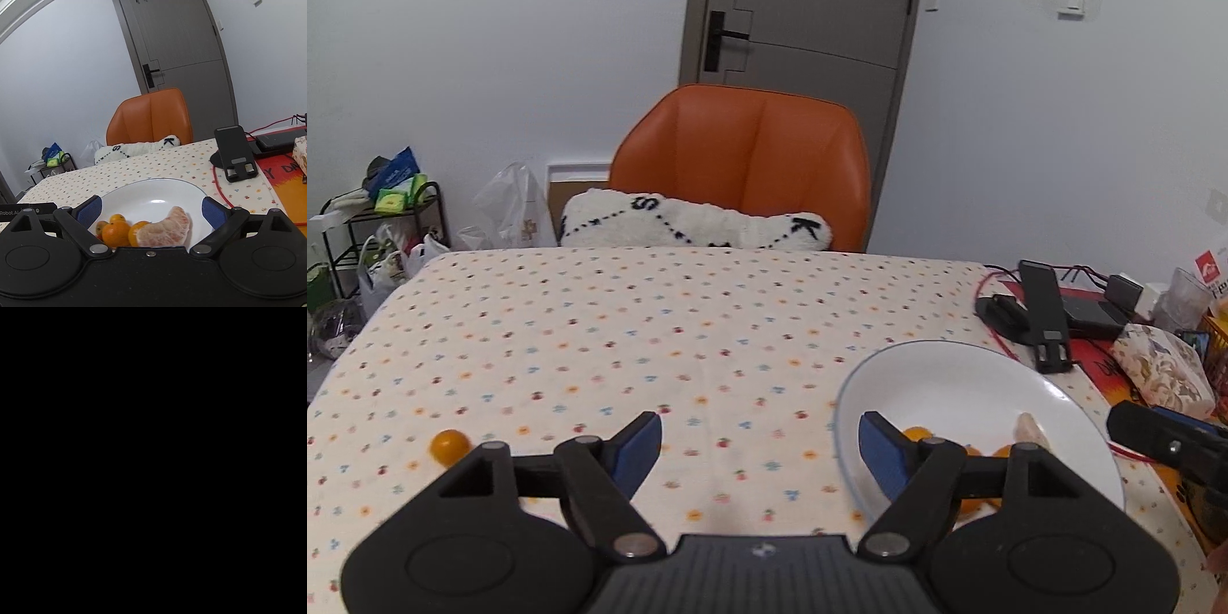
- Between the spot at pixel (86, 17) and the white plate at pixel (153, 194), which is at greater depth?
- the spot at pixel (86, 17)
- In terms of distance from the camera, does the spot at pixel (33, 122) exceed the peeled pomelo segment at pixel (165, 228)? Write 1 for yes and 0 for no.
- 1
- Find the depth of the spot at pixel (135, 54). No need to be exact.
- 1.5 m
- What's the distance to the spot at pixel (64, 85) from the camera position? No need to be exact.
- 1.6 m
- Give the depth of the spot at pixel (219, 95) relative to the camera. No need to be exact.
- 1.6 m
